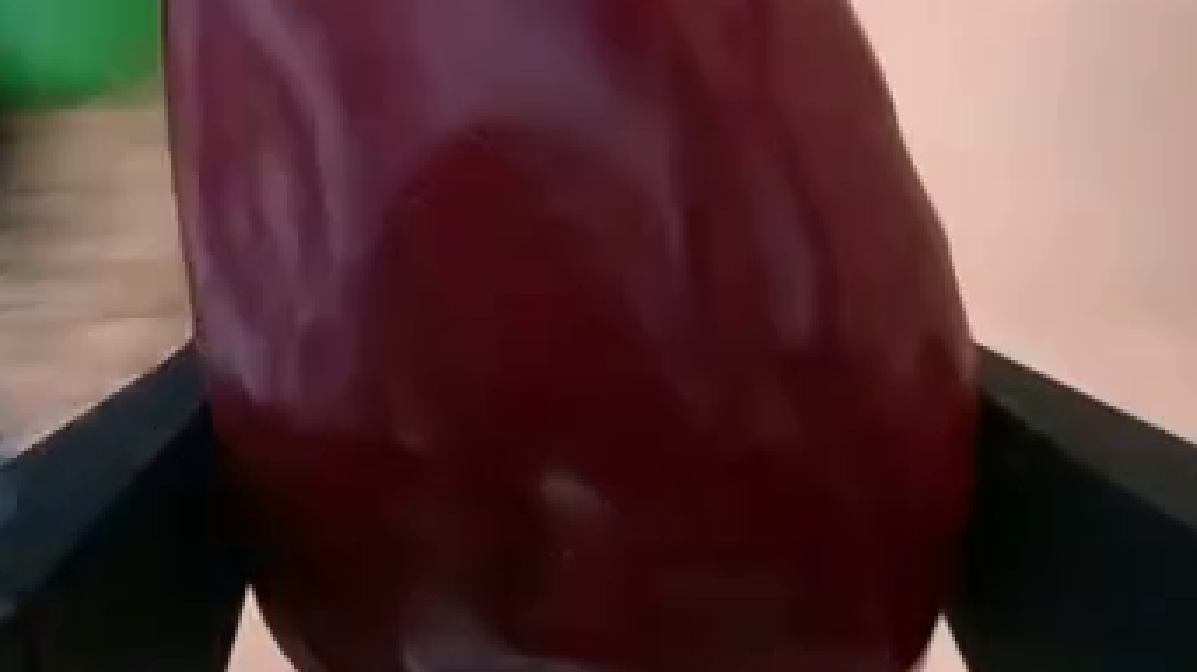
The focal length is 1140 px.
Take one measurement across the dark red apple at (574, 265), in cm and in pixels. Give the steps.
Physical size ≈ 5.0 cm
Opposite edges: (207, 363), (914, 175)
Size in the image = √((914 - 207)² + (363 - 175)²) = 732 px
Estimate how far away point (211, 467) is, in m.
0.08
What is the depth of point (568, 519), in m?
0.07
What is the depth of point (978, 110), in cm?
18.6
